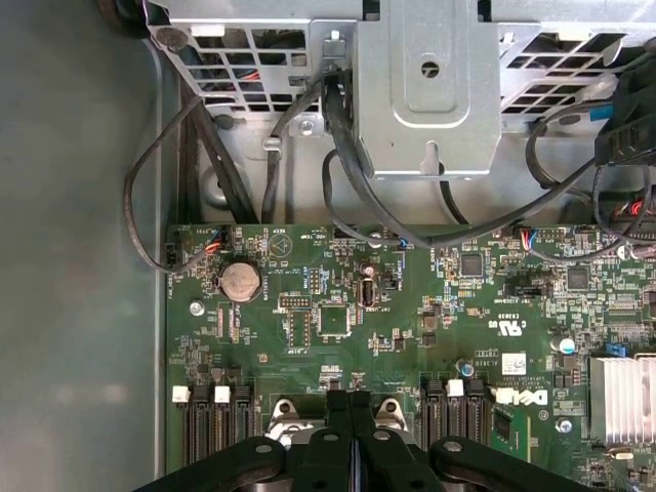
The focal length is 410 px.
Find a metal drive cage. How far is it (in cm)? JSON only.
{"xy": [426, 82], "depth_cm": 13.7}
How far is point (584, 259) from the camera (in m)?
0.215
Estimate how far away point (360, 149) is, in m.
0.140
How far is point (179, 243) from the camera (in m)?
0.215
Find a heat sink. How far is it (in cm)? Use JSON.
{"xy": [625, 395], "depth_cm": 20.6}
